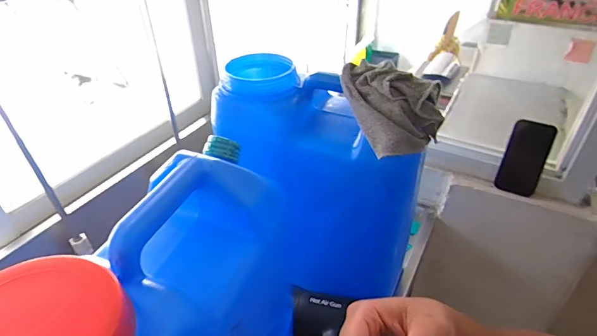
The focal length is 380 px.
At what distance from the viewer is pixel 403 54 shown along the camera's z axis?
7.815ft

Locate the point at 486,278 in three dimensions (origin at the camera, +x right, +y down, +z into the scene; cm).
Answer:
(43.3, 25.4, 86.4)

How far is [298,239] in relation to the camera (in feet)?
1.902

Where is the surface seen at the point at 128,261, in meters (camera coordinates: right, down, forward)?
(-0.140, 0.077, 0.309)

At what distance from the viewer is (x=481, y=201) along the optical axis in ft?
2.524

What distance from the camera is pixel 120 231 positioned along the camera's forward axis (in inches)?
12.18

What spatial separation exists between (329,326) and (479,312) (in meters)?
0.490

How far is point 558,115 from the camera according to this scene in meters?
1.050

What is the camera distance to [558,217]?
70.3 cm

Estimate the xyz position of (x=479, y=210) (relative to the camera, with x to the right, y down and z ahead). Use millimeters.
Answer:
(377, 88, 781)

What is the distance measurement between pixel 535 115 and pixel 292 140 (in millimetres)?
888

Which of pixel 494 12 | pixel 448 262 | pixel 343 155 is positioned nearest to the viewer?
pixel 343 155

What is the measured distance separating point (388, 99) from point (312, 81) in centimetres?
12.4

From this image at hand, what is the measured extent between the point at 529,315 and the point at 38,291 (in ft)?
3.147

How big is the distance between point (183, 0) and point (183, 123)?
284 millimetres

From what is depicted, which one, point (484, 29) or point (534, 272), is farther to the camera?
point (484, 29)

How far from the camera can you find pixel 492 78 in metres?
1.346

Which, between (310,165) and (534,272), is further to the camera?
(534,272)

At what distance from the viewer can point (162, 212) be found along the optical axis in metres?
0.341

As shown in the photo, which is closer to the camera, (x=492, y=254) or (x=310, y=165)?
(x=310, y=165)

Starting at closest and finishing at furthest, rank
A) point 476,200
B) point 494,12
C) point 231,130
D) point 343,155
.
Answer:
1. point 343,155
2. point 231,130
3. point 476,200
4. point 494,12

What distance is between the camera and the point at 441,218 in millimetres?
844

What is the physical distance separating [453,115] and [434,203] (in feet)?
1.296
